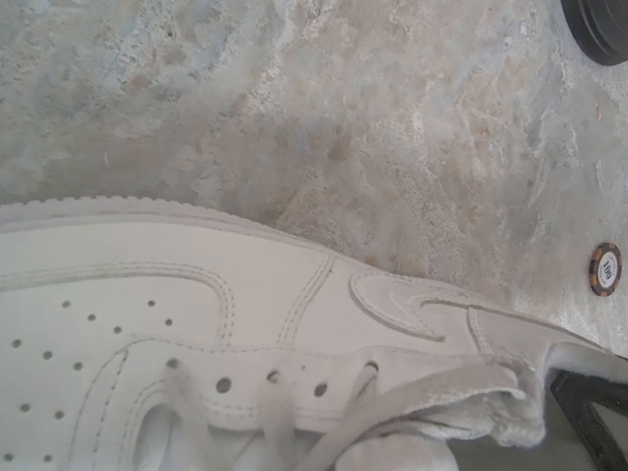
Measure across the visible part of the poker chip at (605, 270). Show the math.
Actual size ≈ 3.9 cm
Opposite edges: (605, 242), (605, 296)
Size in the image = 296 − 242 = 54 px
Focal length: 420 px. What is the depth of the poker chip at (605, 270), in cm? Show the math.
Distance = focal length × actual size / size in the image = 420 × 3.9 / 54 = 30.3 cm
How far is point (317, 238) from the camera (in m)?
0.193
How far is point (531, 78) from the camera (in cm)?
25.7
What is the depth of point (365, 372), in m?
0.114
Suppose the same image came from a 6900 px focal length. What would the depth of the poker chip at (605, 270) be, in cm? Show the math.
Distance = focal length × actual size / size in the image = 6900 × 3.9 / 54 = 498.3 cm
